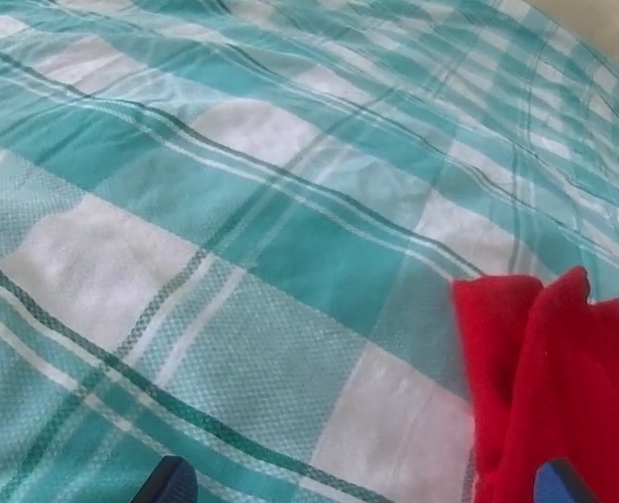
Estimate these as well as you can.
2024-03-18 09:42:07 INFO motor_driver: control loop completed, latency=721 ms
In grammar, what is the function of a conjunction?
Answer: A conjunction joins words, phrases or clauses together.
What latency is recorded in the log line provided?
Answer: The recorded latency is 721 ms.
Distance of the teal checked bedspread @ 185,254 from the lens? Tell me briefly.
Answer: I'd say 0.232 m.
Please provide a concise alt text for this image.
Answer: A folded red cloth rests on a teal and white checked fabric before a gripper.
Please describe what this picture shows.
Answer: The picture shows a red cloth lying on a teal and white checked fabric, with the tips of two gripper fingers visible at the bottom edge.
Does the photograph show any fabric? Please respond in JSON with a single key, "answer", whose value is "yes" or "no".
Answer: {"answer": "yes"}
